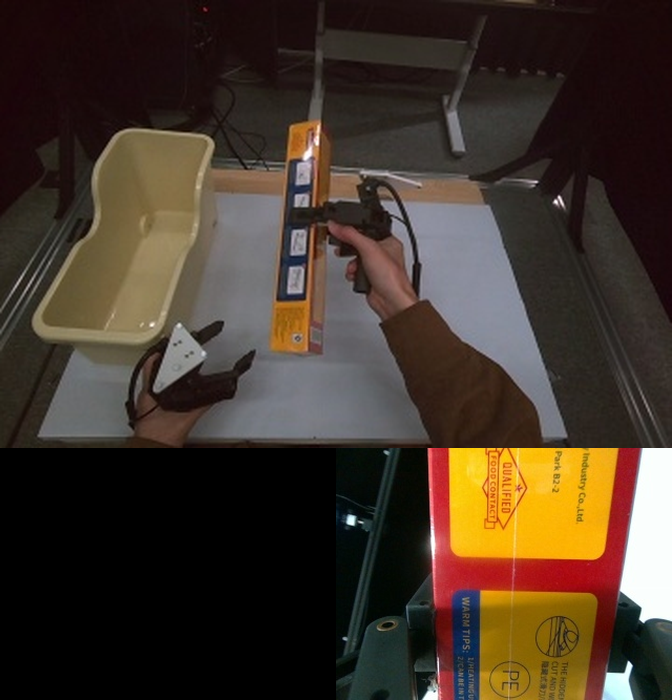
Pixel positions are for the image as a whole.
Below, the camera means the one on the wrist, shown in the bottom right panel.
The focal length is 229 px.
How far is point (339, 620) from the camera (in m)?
0.99
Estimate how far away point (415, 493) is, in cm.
104.0
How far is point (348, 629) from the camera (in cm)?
101.6
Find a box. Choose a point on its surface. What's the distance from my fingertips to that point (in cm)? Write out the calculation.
Where the fingertips would meet: pixel (507, 587), depth ≈ 11.2 cm
Box: pixel (529, 553), depth ≈ 6.7 cm
Ahead = object depth − fingertip depth = 6.7 − 11.2 = -4.5 cm
Right of the fingertips ≈ 0.3 cm
Down from the fingertips ≈ -1.2 cm
Distance = √(ahead² + right² + down²) = √((-4.5)² + 0.3² + (-1.2)²) = 4.7 cm
